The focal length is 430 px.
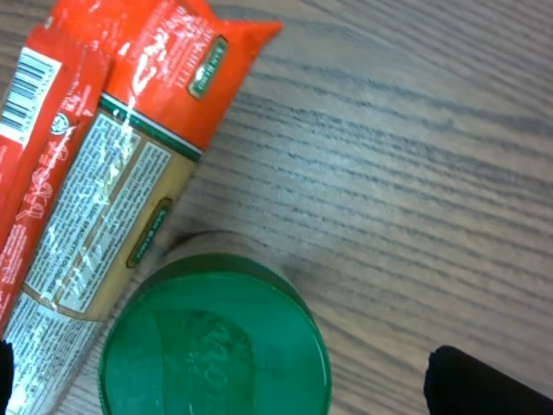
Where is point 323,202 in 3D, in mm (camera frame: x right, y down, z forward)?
(21, -2, 204)

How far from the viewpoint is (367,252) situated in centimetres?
20.8

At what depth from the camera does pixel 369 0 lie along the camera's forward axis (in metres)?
0.201

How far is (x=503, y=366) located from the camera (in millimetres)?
218

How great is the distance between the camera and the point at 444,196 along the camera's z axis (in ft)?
0.690

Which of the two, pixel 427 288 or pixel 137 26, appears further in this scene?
pixel 427 288

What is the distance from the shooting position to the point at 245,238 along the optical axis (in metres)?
0.200

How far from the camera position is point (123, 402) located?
0.113 metres

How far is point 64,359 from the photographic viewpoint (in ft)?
0.556

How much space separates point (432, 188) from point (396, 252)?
0.034 meters

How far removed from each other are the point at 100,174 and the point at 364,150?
0.384 feet

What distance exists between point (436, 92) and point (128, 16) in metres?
0.139

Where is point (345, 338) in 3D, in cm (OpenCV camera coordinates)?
(3.2, 6.2, 20.9)

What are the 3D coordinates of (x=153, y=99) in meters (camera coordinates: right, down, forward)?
(-0.046, -0.040, 0.157)

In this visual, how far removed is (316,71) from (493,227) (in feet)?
0.359

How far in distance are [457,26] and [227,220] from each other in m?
0.137

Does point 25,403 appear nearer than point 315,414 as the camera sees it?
No

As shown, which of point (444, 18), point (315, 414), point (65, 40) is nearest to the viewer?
point (315, 414)

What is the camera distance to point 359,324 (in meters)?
0.209

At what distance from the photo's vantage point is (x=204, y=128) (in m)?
0.175

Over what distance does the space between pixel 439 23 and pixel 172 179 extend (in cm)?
14.0

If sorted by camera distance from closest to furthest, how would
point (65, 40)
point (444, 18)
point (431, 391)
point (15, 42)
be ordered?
point (431, 391)
point (65, 40)
point (15, 42)
point (444, 18)

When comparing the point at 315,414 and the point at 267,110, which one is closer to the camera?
the point at 315,414
